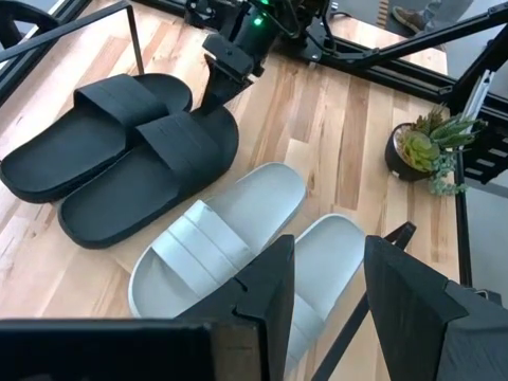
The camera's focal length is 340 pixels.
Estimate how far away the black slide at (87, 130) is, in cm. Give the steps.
Physical size: about 22.7 cm
Edges: (9, 187), (165, 75)
Size in pixels = sqrt((165 - 9)^2 + (187 - 75)^2) = 192 px
Depth = focal length * physical size / size in pixels = 340 * 22.7 / 192 = 40.2 cm
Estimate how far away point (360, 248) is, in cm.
43.5
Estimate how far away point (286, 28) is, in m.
0.433
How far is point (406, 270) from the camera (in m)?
0.080
